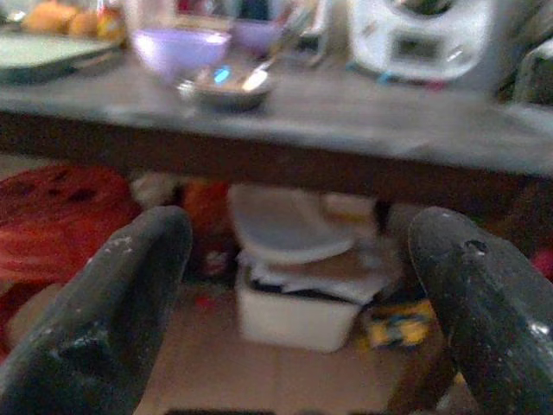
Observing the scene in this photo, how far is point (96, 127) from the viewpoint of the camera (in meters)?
0.416

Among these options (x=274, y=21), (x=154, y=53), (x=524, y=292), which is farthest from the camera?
(x=274, y=21)

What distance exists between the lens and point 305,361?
0.942 metres

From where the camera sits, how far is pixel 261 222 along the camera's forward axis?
0.942 metres

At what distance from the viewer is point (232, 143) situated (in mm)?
424

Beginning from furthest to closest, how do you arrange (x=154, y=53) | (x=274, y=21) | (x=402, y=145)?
(x=274, y=21)
(x=154, y=53)
(x=402, y=145)

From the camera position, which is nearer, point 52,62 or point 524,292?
point 524,292

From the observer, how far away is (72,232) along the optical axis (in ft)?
2.041

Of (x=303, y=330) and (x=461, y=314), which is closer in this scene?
(x=461, y=314)

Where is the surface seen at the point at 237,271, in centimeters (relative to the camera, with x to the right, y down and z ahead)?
(-13.2, 19.2, 107.9)

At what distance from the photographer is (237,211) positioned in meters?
0.966

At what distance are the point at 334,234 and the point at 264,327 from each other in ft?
1.040

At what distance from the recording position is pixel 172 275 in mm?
86

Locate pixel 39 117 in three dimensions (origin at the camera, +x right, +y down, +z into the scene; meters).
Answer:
(-0.286, -0.109, 0.411)

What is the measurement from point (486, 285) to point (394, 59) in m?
0.768

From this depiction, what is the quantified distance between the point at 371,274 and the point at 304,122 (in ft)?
1.909

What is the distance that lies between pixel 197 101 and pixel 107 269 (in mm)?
406

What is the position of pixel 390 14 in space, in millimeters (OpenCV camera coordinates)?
(231, -405, 724)

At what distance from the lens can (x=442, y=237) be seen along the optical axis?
8.7 cm

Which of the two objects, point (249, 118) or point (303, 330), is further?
point (303, 330)

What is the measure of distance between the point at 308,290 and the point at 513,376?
83.4 cm

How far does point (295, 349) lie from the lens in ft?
3.180
